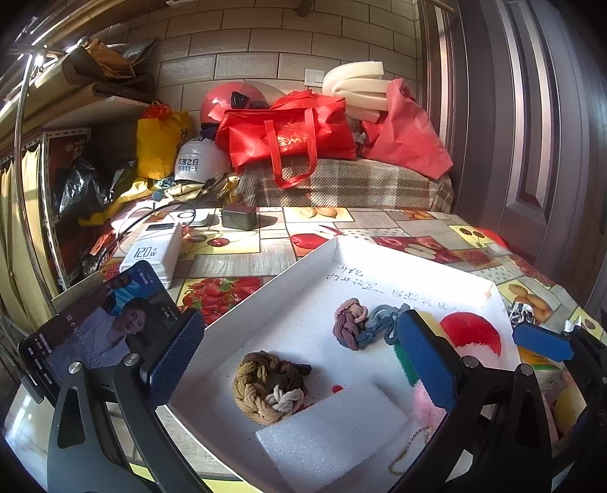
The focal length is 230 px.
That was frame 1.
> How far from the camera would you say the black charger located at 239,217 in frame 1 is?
It's roughly 0.439 meters from the lens.
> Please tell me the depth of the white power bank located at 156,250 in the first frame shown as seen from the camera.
Approximately 0.263 meters.
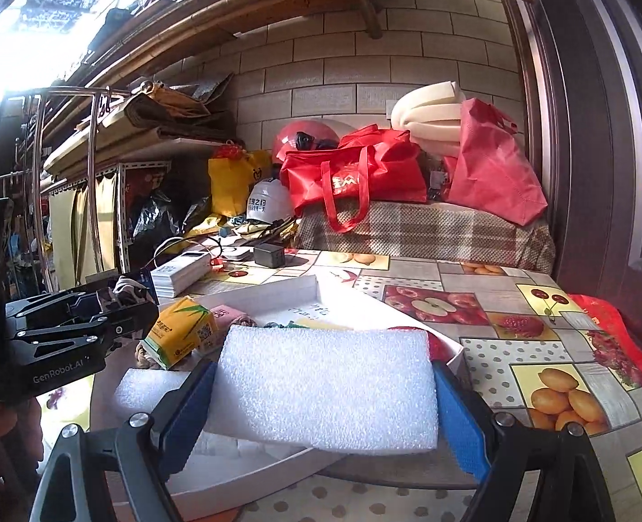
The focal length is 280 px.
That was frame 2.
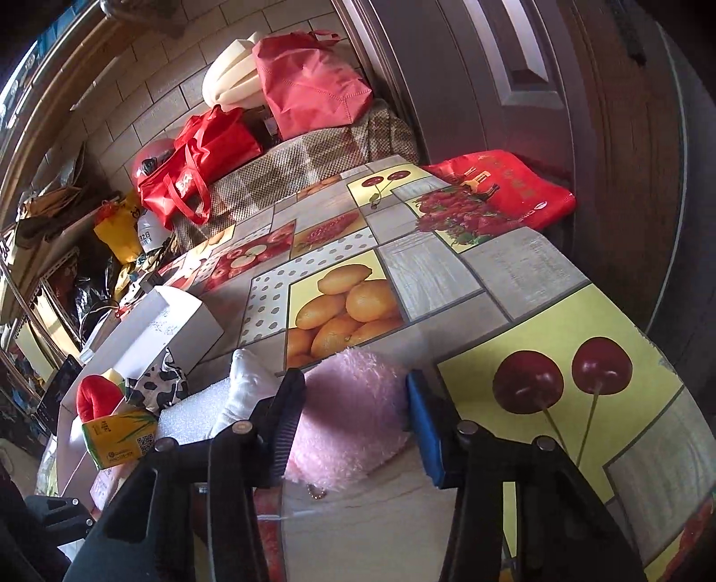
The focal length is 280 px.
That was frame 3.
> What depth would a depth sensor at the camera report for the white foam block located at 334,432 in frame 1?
0.106 meters, roughly.
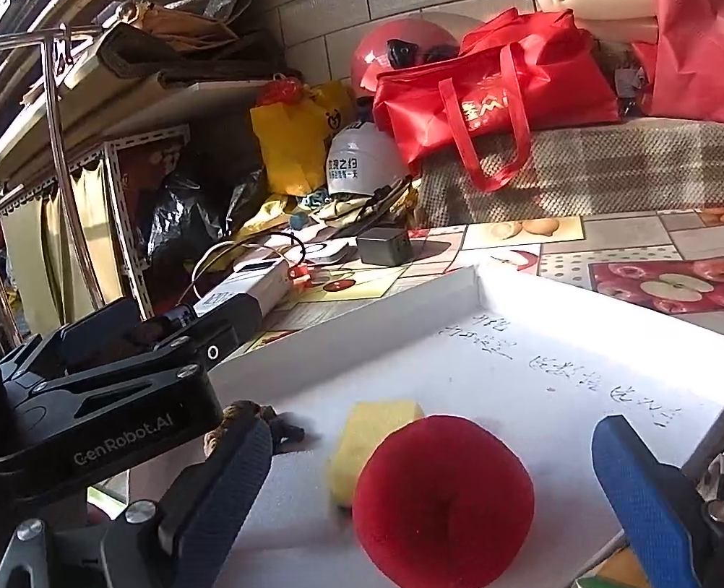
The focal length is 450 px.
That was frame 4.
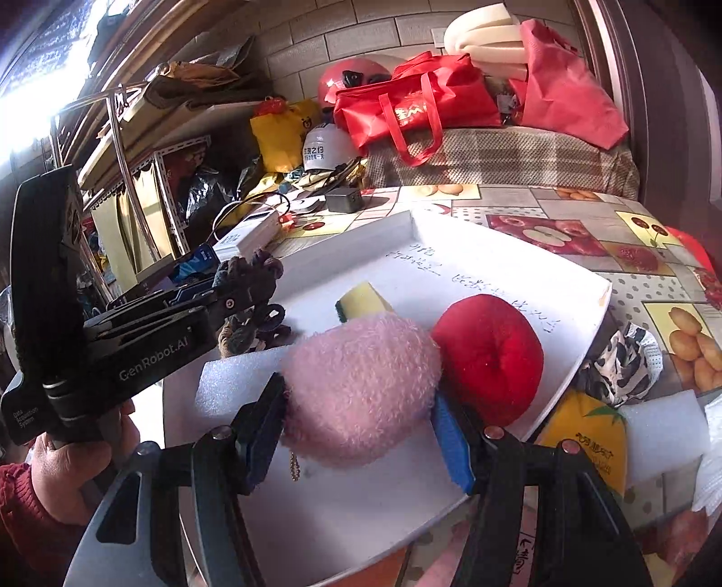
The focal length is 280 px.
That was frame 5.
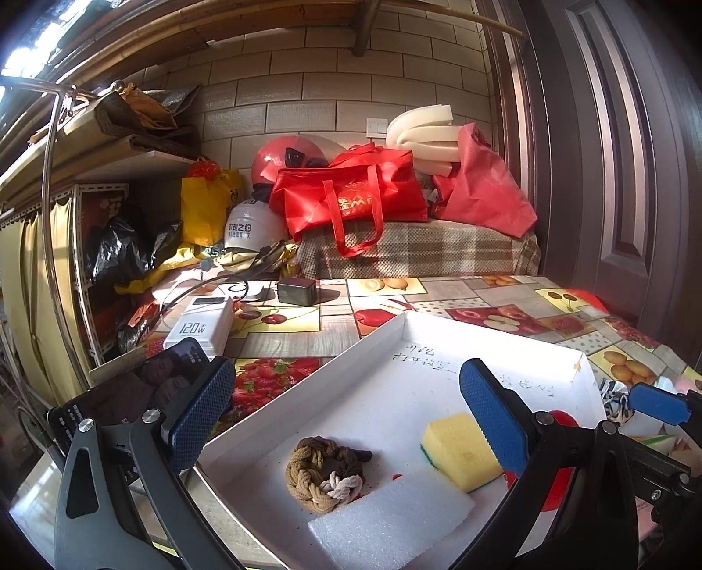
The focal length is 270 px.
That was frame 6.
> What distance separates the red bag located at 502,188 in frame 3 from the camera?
Approximately 0.468 meters.
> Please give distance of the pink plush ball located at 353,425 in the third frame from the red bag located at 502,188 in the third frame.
It's about 0.549 meters.
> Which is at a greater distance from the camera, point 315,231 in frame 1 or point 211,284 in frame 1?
The farther one is point 315,231 in frame 1.
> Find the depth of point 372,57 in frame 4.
0.812 meters.
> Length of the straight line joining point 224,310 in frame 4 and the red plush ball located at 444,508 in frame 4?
About 0.109 meters, straight-line.
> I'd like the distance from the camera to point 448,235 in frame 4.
Its depth is about 0.595 meters.
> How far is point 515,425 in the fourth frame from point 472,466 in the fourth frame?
Roughly 0.103 meters.
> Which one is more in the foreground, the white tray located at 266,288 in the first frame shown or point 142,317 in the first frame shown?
That would be point 142,317 in the first frame shown.
